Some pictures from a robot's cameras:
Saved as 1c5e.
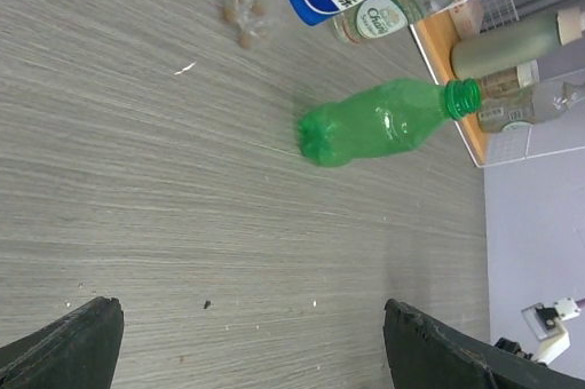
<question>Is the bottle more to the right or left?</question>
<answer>right</answer>
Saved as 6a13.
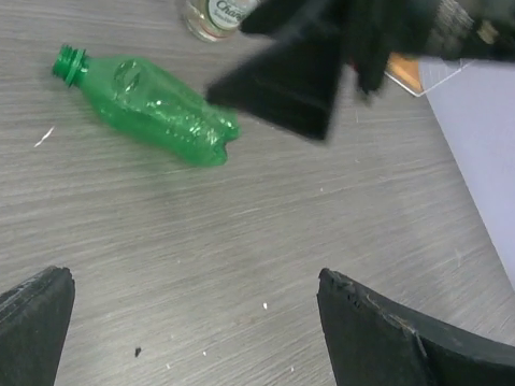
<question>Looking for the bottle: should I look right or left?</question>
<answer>left</answer>
